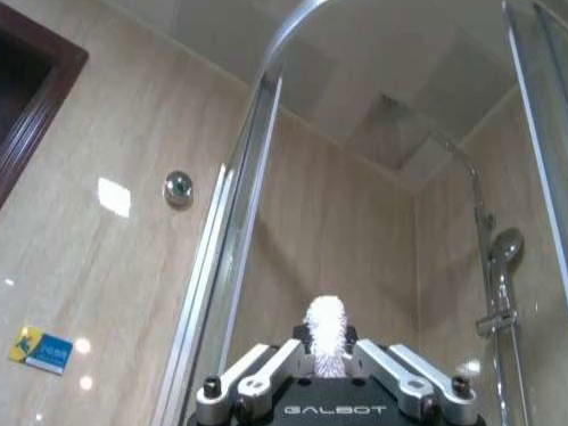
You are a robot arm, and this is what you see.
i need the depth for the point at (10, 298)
95.9 cm
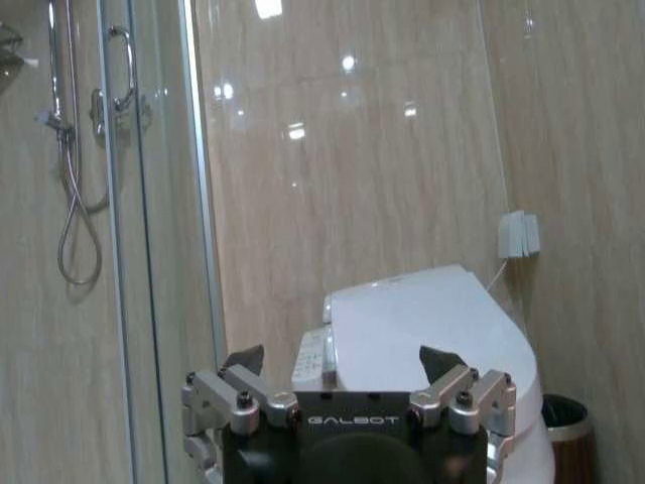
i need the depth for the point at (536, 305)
106.2 cm
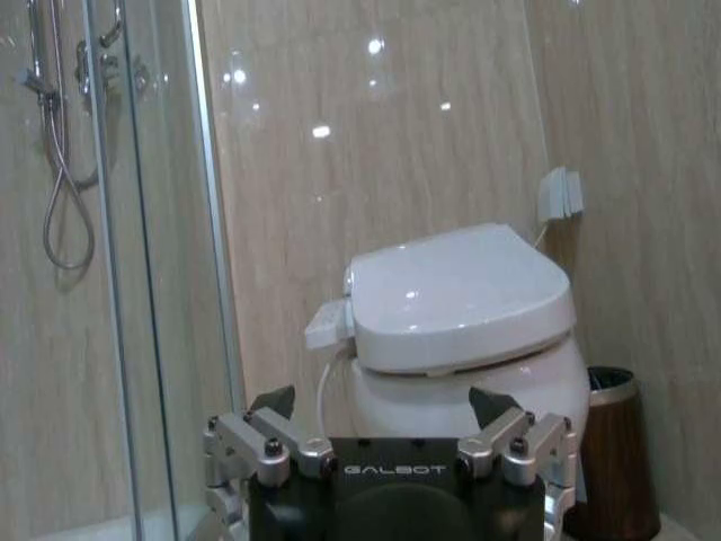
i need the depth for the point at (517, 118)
119.6 cm
